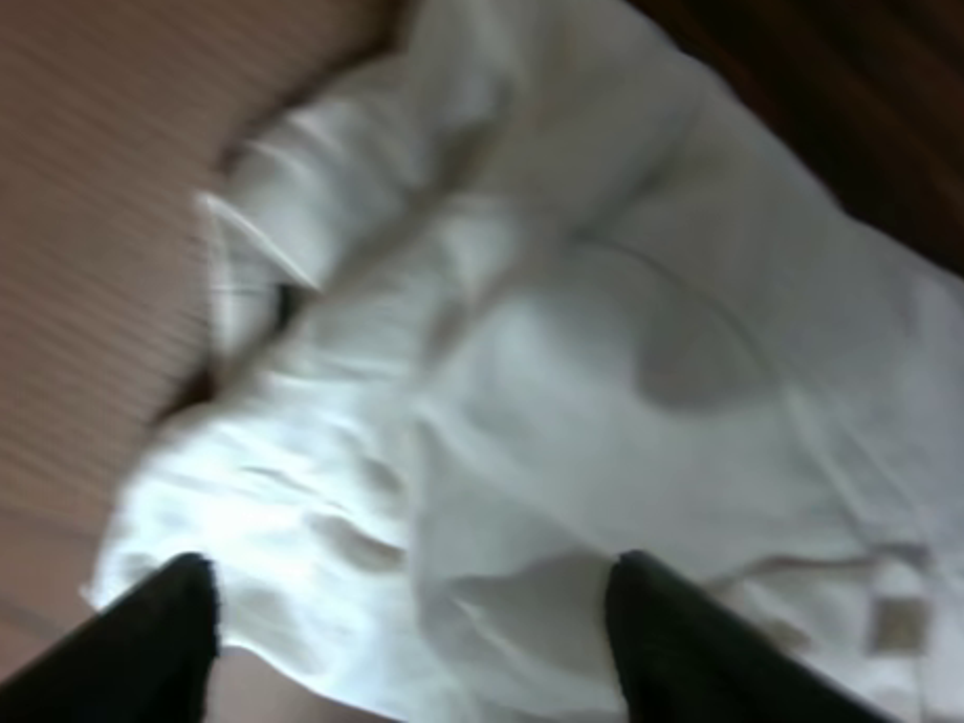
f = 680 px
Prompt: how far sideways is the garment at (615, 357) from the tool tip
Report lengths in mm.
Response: right 38

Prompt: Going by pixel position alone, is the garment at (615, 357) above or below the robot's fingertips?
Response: above

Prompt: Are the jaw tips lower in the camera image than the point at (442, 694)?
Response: no

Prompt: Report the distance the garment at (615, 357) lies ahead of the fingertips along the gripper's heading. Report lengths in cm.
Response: 4.3

